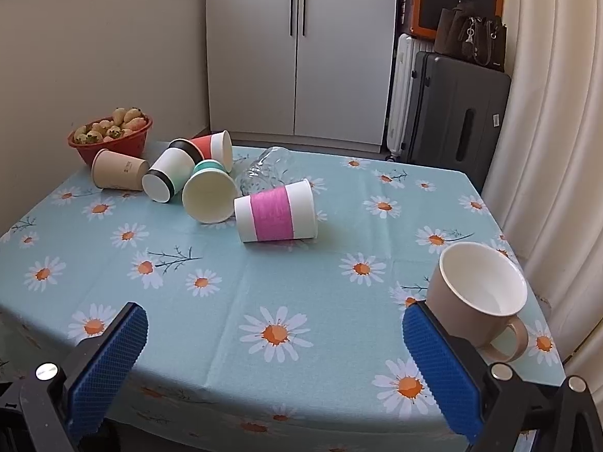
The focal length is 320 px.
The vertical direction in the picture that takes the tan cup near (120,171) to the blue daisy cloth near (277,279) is down.
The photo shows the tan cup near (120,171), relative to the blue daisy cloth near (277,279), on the left.
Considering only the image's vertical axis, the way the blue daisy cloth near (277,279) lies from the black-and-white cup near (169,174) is down.
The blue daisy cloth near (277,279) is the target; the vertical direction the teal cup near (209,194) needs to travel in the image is down.
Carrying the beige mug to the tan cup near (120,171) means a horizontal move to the left in the frame.
